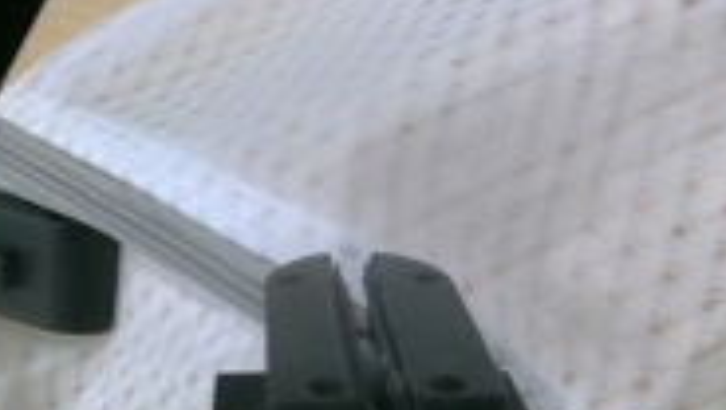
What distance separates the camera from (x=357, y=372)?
0.080m

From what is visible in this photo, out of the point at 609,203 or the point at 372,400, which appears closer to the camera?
the point at 372,400

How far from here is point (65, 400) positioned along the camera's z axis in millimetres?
162

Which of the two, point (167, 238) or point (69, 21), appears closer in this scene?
point (167, 238)

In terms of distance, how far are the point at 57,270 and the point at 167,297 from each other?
0.81 inches

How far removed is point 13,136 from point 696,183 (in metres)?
0.119

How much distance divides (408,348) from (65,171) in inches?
3.58

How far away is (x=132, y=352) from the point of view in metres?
0.157

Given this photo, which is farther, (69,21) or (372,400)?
(69,21)

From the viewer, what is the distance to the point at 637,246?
0.147 metres

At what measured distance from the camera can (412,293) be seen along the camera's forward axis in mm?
95

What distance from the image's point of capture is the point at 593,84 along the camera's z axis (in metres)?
0.162

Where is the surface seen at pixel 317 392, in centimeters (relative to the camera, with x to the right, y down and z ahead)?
(-0.4, 1.7, 7.8)

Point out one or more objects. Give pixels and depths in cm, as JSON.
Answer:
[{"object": "grey zipper strip", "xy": [112, 206], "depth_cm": 14.9}]

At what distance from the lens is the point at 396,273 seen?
0.100 meters

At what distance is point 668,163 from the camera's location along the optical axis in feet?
0.495

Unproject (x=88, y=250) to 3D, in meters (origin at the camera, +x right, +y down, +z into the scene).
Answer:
(-0.051, 0.008, 0.153)
